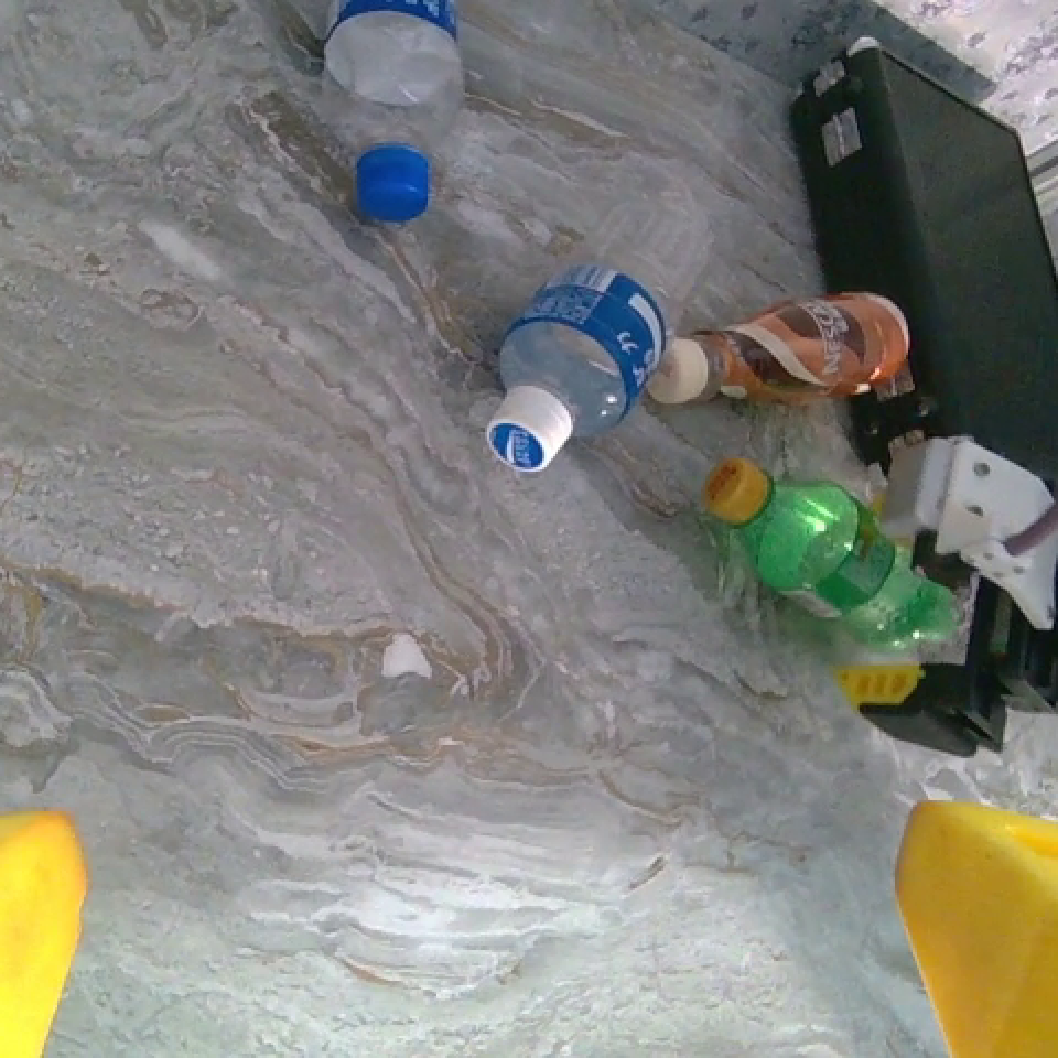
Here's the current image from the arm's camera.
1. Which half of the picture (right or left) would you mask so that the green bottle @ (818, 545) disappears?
Right
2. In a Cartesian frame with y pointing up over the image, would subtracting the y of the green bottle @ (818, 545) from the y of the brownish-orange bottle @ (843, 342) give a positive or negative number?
Positive
